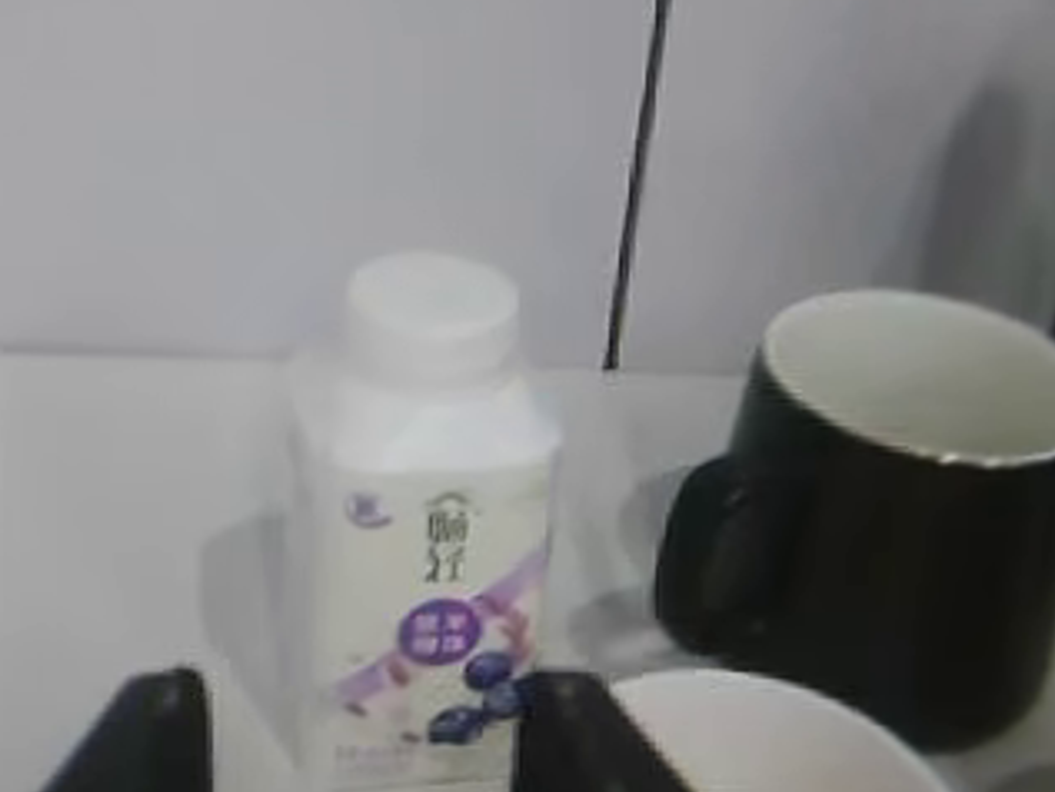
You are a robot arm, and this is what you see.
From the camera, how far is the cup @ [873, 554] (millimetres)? ~383 mm
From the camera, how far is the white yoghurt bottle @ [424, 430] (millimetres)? ~349 mm
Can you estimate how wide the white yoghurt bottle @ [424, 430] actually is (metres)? ~0.057 m
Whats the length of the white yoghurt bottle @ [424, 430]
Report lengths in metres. ~0.124 m
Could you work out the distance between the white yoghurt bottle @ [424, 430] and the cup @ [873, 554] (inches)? ~4.6 in
